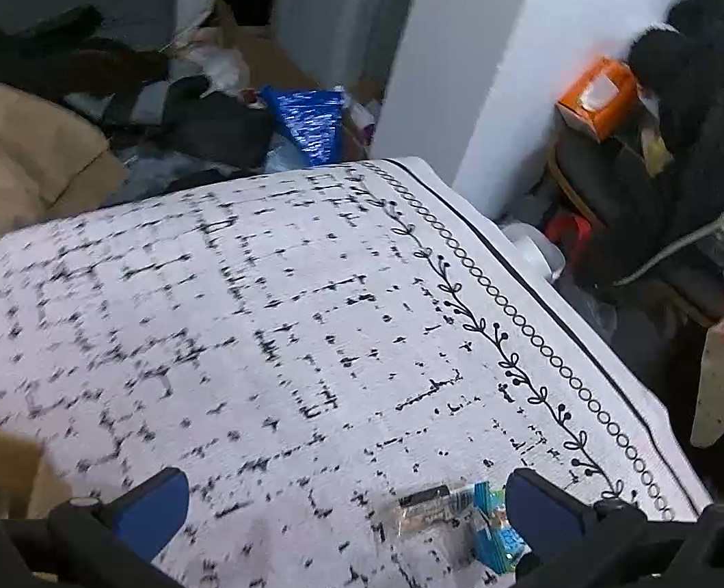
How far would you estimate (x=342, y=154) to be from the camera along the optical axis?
1.07 m

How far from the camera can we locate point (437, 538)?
24.7cm

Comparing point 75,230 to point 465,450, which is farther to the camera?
point 75,230

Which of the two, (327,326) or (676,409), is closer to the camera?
(327,326)

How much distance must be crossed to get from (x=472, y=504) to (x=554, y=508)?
0.16 meters

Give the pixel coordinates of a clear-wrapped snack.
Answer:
[425, 510]

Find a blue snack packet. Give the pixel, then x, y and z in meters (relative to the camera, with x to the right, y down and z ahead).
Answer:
(492,527), at (0.066, 0.114, 0.226)

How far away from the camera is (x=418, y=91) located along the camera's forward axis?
84.8cm

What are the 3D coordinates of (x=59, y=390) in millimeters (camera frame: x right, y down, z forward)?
(-178, 53, 257)

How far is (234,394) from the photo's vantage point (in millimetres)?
282

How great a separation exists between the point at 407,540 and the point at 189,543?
114 millimetres

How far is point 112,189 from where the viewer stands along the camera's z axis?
759 millimetres

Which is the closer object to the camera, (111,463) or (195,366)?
(111,463)

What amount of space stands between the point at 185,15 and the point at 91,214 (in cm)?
157.0

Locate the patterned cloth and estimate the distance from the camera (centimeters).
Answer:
[250, 320], 32.2 centimeters

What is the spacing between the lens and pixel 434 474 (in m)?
0.28

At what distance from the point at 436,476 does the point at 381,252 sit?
0.18m

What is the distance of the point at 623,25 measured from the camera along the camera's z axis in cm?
72.4

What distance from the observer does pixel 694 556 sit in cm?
6.3

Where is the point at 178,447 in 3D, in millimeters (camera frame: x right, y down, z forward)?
(-100, 82, 254)
